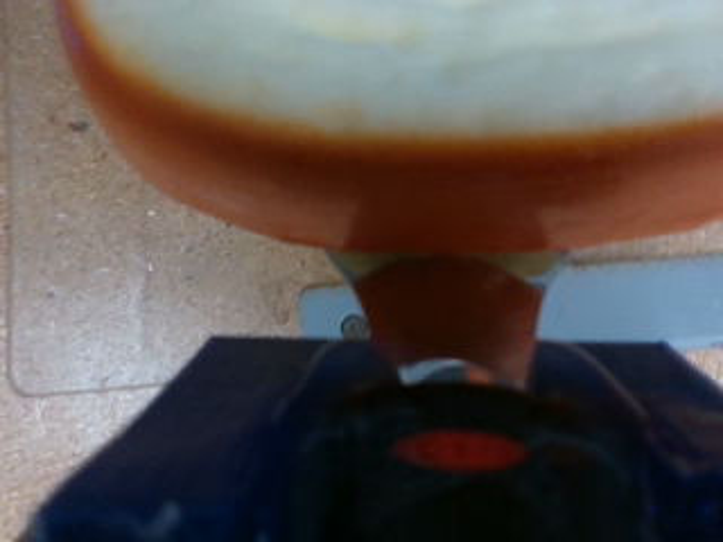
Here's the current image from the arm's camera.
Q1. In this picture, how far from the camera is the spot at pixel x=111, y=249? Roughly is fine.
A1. 24 cm.

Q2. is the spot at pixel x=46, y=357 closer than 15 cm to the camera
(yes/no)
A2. No.

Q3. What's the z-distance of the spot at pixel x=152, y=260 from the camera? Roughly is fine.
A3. 24 cm.

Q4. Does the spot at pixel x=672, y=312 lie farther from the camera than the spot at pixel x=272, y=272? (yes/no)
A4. No.

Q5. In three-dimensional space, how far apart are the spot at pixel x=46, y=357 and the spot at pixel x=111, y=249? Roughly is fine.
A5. 4 cm.

